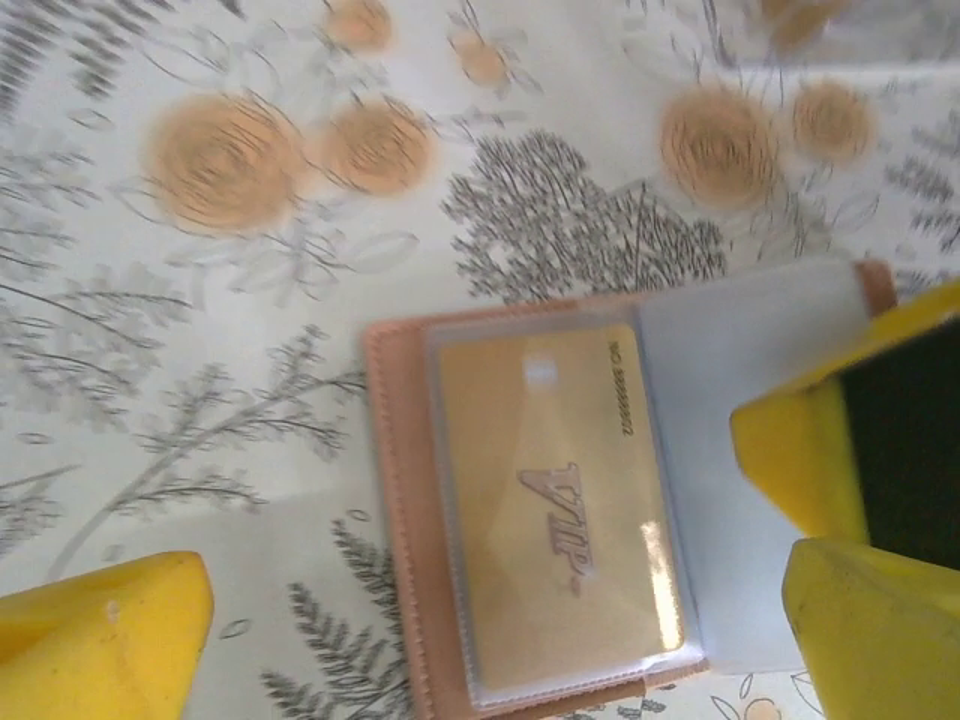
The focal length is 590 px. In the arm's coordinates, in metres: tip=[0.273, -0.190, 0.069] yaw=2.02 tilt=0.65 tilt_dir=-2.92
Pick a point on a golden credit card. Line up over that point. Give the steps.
Golden credit card: pixel (555, 495)
Going straight down, the gripper lands at: (456, 535)
Error right in the picture ≈ 0.028 m
Error up in the picture ≈ 0.009 m
Picture right, in the arm's axes = (cos(yaw), sin(yaw)) = (cos(2.02), sin(2.02)) = (-0.434, 0.901)
Picture up, in the arm's axes = (-sin(yaw), cos(yaw)) = (-0.901, -0.434)
Move = error right × picture right + error up × picture up = 0.028 × (-0.434, 0.901) + 0.009 × (-0.901, -0.434) = (-0.020, 0.021) m
Goal = tip + move = (0.273, -0.190) + (-0.020, 0.021) = (0.253, -0.169) m
Distance to move = √((-0.020)² + 0.021²) = 0.029 m
Lined up before moving (within 0.02 m)? 0.029 ≥ 0.02, so no
